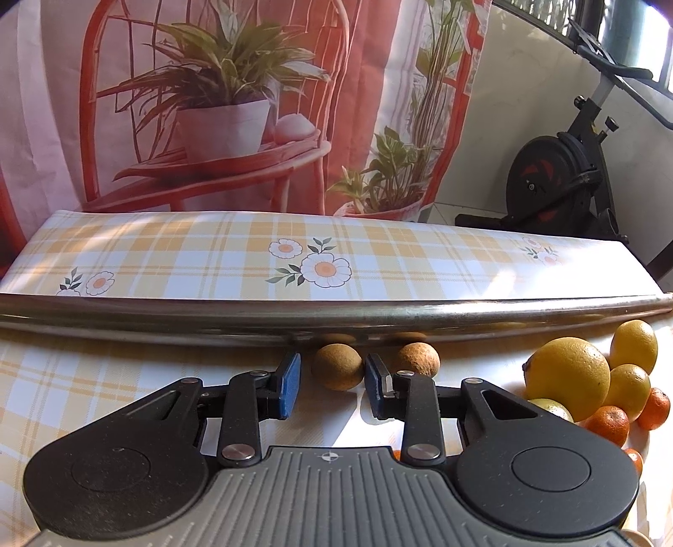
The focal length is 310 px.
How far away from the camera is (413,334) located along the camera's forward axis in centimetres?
18.1

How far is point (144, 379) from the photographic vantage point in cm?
15.2

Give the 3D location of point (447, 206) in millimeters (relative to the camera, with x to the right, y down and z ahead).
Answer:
(539, -361, 1353)

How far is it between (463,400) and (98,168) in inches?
17.26

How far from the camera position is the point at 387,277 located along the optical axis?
24.3 cm

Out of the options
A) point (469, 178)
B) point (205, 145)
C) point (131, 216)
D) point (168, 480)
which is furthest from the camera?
point (469, 178)

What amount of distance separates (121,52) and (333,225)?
325 mm

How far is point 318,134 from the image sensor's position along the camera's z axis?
51.1 centimetres

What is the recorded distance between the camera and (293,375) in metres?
0.123

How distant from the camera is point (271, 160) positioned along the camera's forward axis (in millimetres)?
469

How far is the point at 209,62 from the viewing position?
0.303 meters

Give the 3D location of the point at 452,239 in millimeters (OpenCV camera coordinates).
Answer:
(123, -46, 301)

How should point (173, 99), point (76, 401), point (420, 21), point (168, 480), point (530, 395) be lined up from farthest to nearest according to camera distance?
point (420, 21), point (173, 99), point (530, 395), point (76, 401), point (168, 480)

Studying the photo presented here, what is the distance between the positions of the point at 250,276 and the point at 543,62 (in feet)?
4.942

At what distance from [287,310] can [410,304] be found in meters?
0.073

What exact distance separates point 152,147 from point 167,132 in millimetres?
28

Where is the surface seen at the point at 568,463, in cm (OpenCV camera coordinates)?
(5.2, 3.9, 4.6)

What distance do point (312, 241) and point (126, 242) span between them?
0.169 meters

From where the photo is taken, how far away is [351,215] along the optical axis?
2.381 feet

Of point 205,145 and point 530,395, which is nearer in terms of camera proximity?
point 530,395

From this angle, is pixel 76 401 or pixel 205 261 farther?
pixel 205 261

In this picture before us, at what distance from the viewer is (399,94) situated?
0.564 metres
